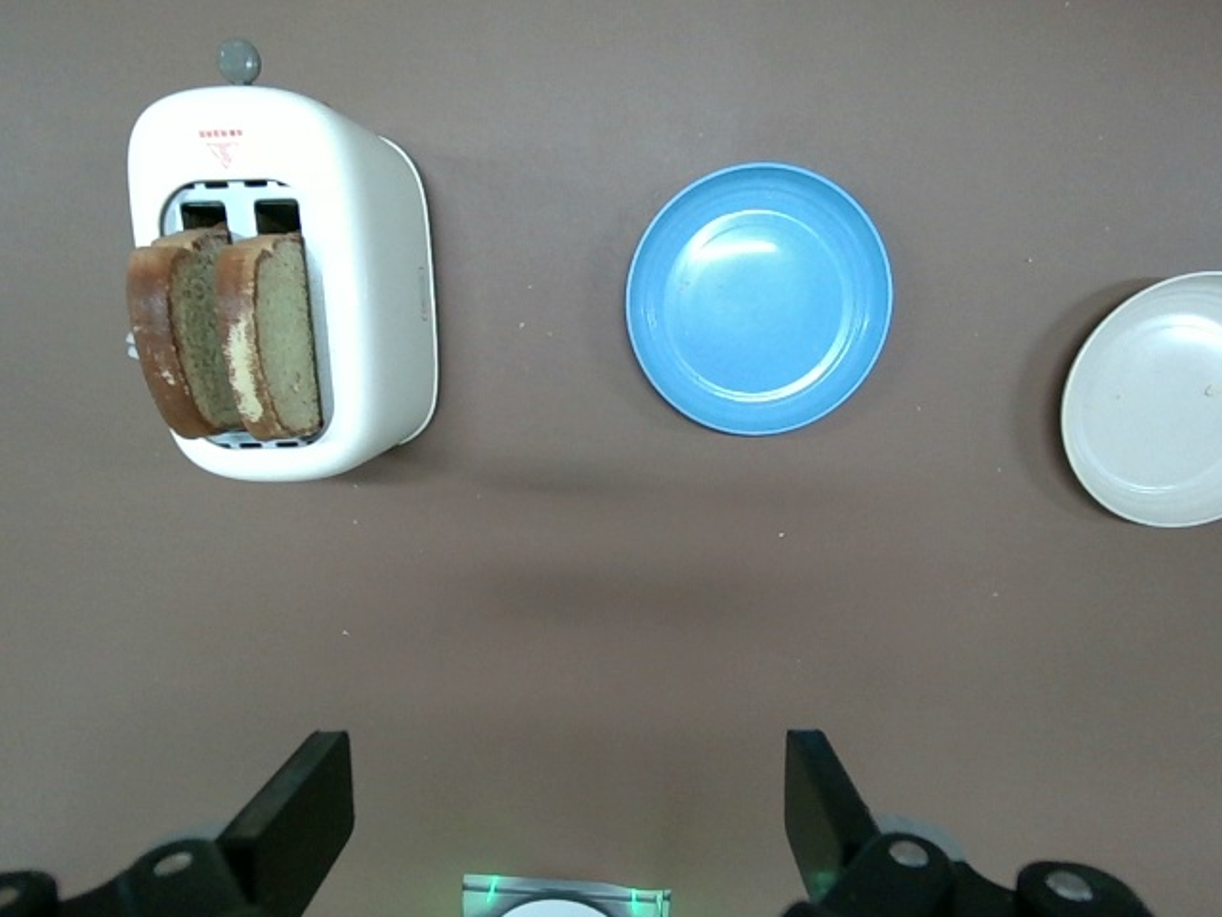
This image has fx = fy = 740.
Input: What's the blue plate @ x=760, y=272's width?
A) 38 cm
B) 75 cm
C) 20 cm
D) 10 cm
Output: C
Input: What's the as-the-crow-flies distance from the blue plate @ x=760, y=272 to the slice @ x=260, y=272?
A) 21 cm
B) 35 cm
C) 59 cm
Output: B
